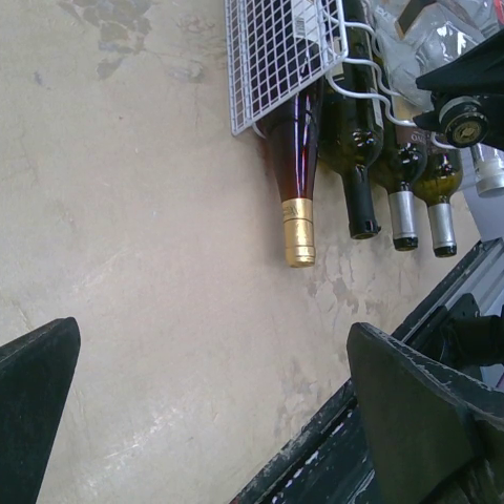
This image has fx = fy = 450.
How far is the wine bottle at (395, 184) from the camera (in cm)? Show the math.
True size ~ 12.3 cm
Edge pixels: (391, 229), (402, 126)
Apparent size = sqrt((402 - 391)**2 + (229 - 126)**2) = 104 px
Depth = focal length * true size / apparent size = 450 * 12.3 / 104 = 53.2 cm
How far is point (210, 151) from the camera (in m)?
0.44
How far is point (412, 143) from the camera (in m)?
0.54
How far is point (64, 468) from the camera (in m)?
0.30
